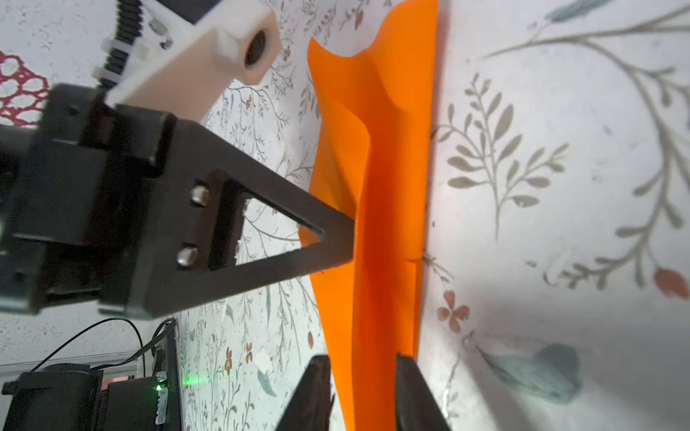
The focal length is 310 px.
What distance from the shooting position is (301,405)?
0.07 metres

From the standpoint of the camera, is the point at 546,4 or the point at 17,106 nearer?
the point at 546,4

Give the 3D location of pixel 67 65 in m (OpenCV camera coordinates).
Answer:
(-0.399, -0.204, 0.465)

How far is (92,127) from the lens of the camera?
9.9cm

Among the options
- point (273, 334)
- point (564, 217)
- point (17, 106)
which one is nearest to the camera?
point (564, 217)

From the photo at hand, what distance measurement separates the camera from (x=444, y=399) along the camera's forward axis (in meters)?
0.11

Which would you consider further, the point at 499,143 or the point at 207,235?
the point at 207,235

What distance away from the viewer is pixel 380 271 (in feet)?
0.44

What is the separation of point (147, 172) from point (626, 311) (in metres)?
0.14

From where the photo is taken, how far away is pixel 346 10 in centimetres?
19.4

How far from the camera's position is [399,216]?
0.425 feet

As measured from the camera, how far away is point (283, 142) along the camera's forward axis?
24.7 centimetres

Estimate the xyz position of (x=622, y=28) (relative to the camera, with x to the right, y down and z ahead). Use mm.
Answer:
(74, -46, 75)

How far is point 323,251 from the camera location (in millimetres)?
130

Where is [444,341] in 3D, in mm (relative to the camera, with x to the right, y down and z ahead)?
(35, 41, 110)

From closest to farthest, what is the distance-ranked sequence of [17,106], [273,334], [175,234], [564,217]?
1. [564,217]
2. [175,234]
3. [273,334]
4. [17,106]

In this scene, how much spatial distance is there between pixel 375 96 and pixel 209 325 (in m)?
0.29

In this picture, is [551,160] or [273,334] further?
[273,334]

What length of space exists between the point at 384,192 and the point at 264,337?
14.8 centimetres

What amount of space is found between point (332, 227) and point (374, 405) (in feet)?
0.22

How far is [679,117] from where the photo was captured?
65 millimetres

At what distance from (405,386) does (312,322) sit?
10.7 centimetres
